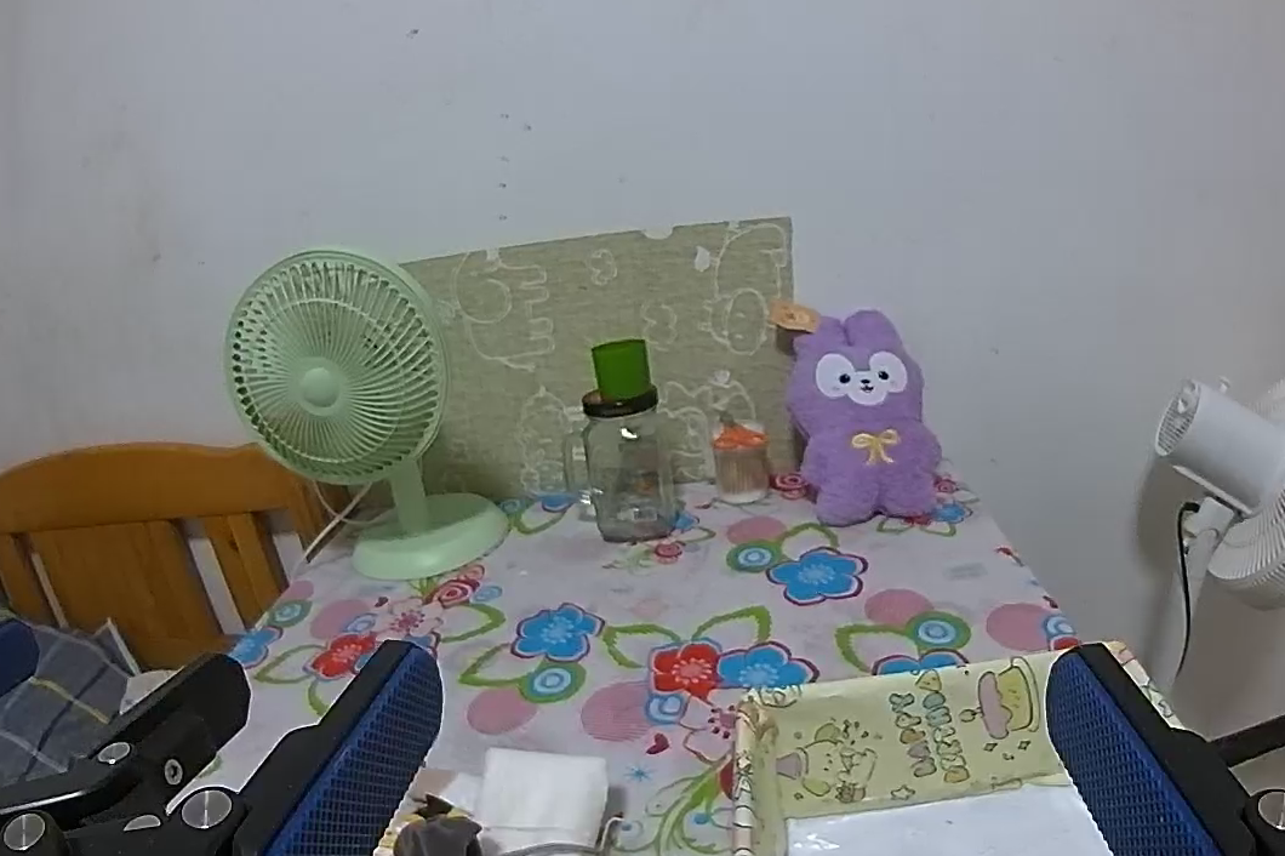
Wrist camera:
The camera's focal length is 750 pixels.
Question: Suppose a robot must pull the pale yellow fabric box at (872,742), not push it, so it ends up further off-centre in the image. Which side of the pale yellow fabric box at (872,742) should the gripper hold, right or left?
Answer: right

Question: Pushing the pale yellow fabric box at (872,742) from its left side in the image, would it travel toward the middle or the edge of the photo?
Answer: the edge

